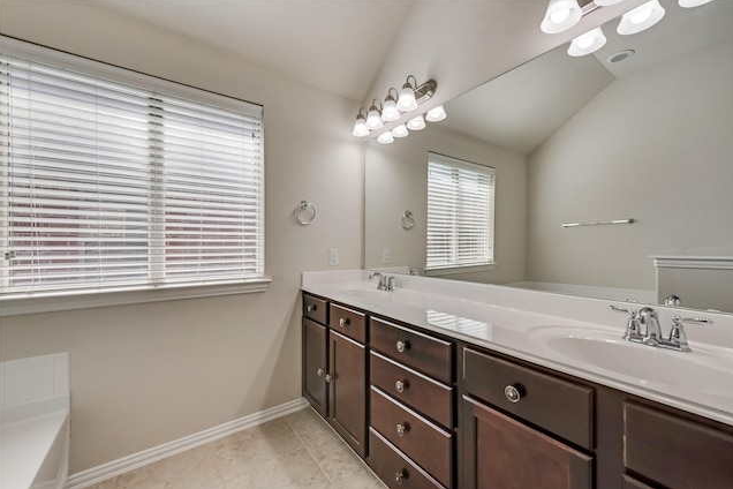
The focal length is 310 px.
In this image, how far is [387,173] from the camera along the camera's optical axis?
2286 millimetres

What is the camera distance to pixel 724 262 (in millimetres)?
964

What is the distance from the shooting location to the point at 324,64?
6.96 feet

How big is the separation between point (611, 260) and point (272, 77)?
2.12m

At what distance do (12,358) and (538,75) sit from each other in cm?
266

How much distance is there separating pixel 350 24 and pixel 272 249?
59.9 inches

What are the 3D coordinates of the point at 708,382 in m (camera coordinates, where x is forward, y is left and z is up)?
(0.80, -0.88, -0.35)

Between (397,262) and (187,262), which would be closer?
(187,262)

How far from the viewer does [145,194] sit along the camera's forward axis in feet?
5.44

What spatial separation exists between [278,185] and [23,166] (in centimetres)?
116

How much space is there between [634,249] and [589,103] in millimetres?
601

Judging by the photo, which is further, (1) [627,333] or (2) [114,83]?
(2) [114,83]

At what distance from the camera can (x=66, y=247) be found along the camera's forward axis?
147 centimetres

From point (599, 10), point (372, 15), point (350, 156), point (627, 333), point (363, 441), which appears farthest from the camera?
point (350, 156)

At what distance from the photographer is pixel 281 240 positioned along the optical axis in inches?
82.7

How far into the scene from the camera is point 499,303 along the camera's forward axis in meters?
1.53

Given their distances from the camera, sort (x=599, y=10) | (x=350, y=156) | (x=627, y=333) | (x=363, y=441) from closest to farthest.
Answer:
1. (x=627, y=333)
2. (x=599, y=10)
3. (x=363, y=441)
4. (x=350, y=156)

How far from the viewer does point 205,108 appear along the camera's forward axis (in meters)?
1.84

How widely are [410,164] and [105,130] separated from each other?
66.8 inches

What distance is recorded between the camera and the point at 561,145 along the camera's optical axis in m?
1.36

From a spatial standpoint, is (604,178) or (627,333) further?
(604,178)

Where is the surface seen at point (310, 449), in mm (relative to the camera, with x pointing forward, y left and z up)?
(1784, 319, -1164)

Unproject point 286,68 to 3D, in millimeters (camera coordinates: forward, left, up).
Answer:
(2066, 530, 1162)
